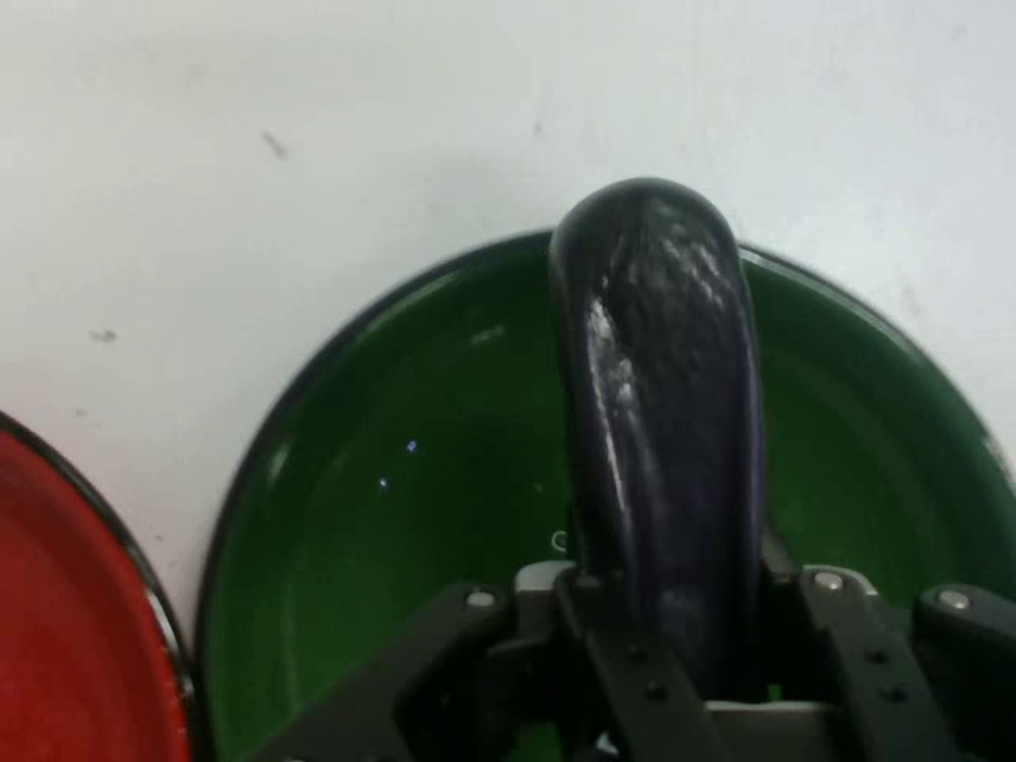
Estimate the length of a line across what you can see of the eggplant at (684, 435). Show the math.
Actual size ≈ 3.2 cm
Edges: (568, 447), (762, 427)
Size in pixels = √((762 - 568)² + (447 - 427)²) = 195 px
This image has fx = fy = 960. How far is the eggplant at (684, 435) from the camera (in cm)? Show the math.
Depth = focal length × actual size / size in pixels = 960 × 3.2 / 195 = 15.8 cm
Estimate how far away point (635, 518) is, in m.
0.15
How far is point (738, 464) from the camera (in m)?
0.16
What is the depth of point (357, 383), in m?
0.27
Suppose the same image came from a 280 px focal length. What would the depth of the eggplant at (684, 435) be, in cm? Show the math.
Depth = focal length × actual size / size in pixels = 280 × 3.2 / 195 = 4.6 cm
